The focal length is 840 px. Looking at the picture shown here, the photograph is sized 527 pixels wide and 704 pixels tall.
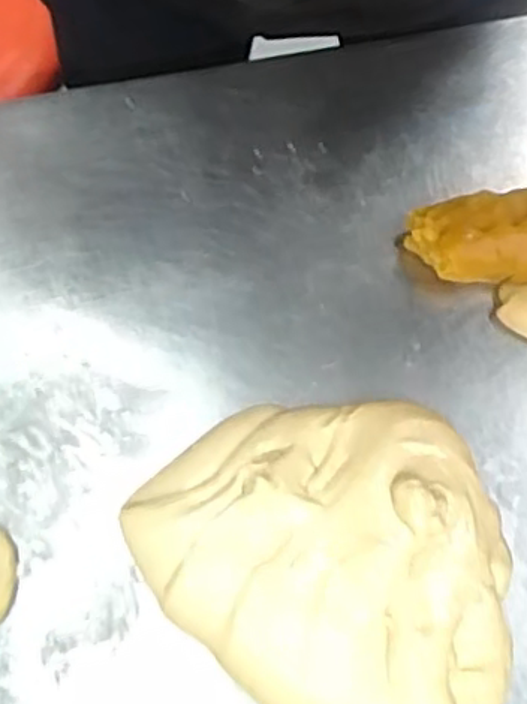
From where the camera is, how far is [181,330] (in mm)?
498

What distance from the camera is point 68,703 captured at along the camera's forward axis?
17.59 inches

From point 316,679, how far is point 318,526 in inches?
2.87

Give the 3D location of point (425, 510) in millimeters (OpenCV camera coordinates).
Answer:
(82, 79, 423)

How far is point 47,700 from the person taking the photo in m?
0.45

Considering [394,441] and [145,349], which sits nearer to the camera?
[394,441]

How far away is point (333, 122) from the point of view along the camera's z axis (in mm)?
533

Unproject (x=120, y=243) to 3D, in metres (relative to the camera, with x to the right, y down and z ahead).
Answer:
(-0.088, -0.067, 0.518)

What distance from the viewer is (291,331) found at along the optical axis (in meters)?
0.49

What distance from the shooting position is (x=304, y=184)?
20.50 inches

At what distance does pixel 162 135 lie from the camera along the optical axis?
539mm

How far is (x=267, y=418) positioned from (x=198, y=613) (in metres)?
0.11

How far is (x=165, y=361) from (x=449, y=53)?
27.8 centimetres

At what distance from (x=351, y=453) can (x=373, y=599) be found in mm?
74

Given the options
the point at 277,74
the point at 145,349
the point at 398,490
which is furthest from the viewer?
the point at 277,74

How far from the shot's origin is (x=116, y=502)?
46.9 cm

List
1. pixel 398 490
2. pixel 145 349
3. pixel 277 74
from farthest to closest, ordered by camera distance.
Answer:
pixel 277 74 > pixel 145 349 > pixel 398 490

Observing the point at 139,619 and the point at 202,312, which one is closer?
the point at 139,619

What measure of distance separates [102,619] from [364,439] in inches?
6.70

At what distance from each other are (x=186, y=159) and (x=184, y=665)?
0.30 m

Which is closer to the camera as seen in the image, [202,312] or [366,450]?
[366,450]

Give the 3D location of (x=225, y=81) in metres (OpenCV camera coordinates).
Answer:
(-0.025, -0.177, 0.545)

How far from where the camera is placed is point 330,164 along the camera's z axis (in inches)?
20.63
